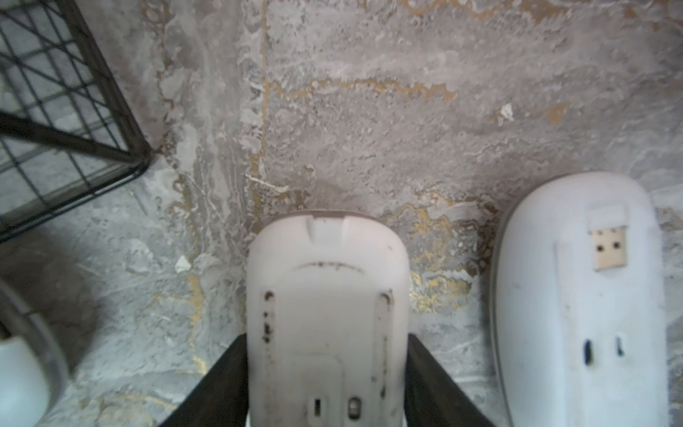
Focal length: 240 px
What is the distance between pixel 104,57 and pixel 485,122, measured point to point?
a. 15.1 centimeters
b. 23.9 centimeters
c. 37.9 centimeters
a
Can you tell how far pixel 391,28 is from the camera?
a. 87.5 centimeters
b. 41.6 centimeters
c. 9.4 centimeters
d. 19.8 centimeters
c
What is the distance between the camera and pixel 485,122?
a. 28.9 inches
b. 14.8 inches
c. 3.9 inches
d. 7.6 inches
c
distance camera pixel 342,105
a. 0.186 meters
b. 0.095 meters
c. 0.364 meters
b
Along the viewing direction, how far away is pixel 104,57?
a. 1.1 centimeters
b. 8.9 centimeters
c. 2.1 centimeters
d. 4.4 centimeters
b
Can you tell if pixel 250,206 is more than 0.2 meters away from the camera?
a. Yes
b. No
b
